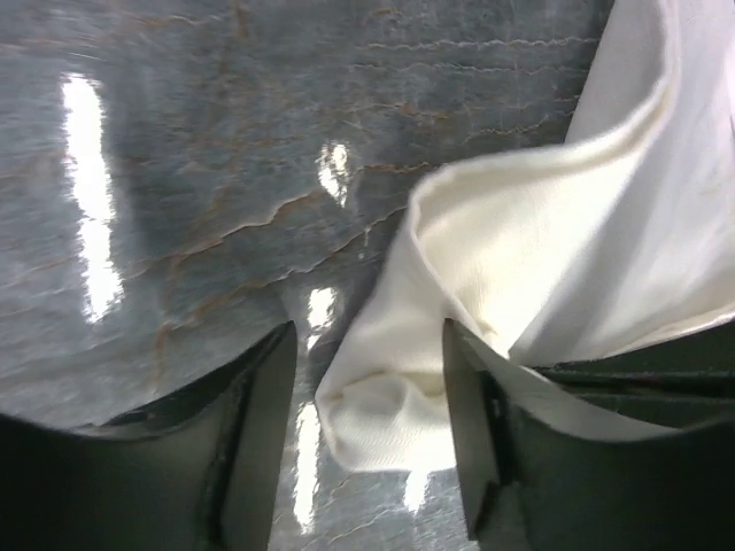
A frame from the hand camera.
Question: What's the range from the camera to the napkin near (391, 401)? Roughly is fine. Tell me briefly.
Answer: The depth is 17 centimetres.

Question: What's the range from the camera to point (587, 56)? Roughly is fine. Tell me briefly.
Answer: The depth is 16 centimetres.

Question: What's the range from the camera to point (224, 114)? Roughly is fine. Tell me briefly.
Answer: The depth is 12 centimetres.

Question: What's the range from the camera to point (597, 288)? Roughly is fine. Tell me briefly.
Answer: The depth is 21 centimetres.

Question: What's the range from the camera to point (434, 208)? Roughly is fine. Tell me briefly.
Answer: The depth is 16 centimetres.

